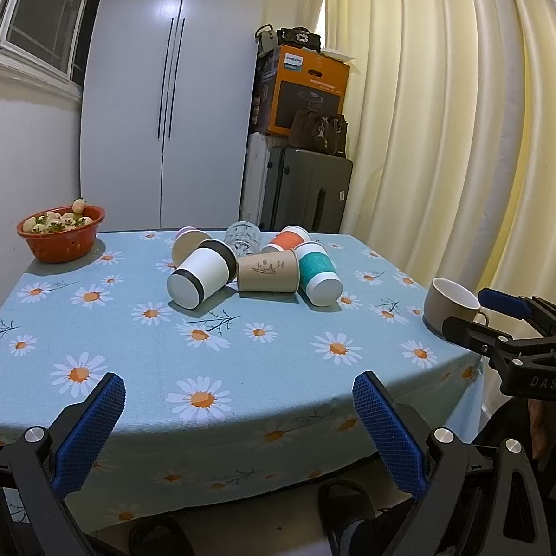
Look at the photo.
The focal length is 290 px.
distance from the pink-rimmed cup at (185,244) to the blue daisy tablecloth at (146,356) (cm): 21.0
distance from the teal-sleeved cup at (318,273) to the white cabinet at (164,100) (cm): 151.0
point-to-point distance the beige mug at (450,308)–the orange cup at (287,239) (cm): 30.6
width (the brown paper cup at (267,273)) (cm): 5.9
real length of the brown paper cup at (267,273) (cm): 8.9
